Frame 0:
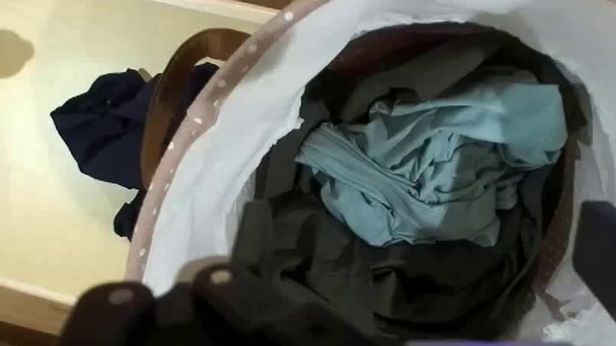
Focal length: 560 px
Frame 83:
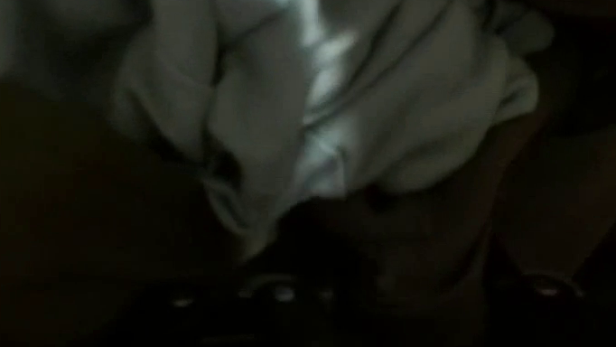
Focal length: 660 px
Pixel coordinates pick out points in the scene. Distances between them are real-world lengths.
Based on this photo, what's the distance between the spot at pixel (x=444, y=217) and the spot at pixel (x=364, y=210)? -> Just about 1.5 cm.
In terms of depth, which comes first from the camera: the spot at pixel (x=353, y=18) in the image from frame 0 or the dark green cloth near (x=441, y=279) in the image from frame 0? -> the spot at pixel (x=353, y=18) in the image from frame 0
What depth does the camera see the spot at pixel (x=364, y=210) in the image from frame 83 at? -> Somewhere near 12.4 cm.
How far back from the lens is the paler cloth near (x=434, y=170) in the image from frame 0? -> 56.6 cm or so.
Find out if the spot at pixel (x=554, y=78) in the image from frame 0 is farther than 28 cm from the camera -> Yes
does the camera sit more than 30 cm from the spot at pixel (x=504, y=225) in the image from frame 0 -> Yes
